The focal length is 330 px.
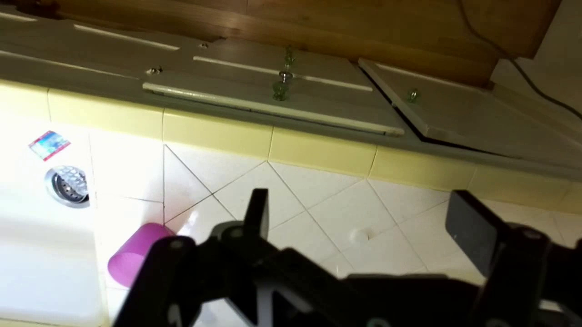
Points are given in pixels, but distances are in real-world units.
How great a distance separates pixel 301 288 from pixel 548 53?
4.874 feet

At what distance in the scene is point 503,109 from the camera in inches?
38.67

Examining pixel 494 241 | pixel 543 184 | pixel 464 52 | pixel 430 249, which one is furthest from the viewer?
pixel 464 52

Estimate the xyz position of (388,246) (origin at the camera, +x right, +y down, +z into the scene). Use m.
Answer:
(0.164, 0.140, 0.573)

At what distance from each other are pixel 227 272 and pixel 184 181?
430 millimetres

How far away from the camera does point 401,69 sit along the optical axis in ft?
4.133

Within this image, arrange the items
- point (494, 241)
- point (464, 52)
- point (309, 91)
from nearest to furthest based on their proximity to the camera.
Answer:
point (494, 241), point (309, 91), point (464, 52)

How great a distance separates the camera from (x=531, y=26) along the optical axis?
1237 millimetres

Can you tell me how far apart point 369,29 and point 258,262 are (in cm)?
130.2

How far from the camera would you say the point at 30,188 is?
74.5 cm

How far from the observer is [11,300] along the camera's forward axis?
724 mm

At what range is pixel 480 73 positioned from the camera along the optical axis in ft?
4.335

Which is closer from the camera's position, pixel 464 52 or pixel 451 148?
pixel 451 148

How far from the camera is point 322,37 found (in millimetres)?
1259

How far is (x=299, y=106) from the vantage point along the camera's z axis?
1.935 ft

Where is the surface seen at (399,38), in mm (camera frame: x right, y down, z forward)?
(399, -476, 1261)

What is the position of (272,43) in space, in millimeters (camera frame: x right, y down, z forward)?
(-82, -463, 1274)

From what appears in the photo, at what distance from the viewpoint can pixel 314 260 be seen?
0.587 m

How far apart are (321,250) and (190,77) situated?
40.6 centimetres

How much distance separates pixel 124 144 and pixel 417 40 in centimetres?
114.2

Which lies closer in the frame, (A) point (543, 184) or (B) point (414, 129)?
(A) point (543, 184)

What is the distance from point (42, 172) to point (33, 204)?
0.095 metres
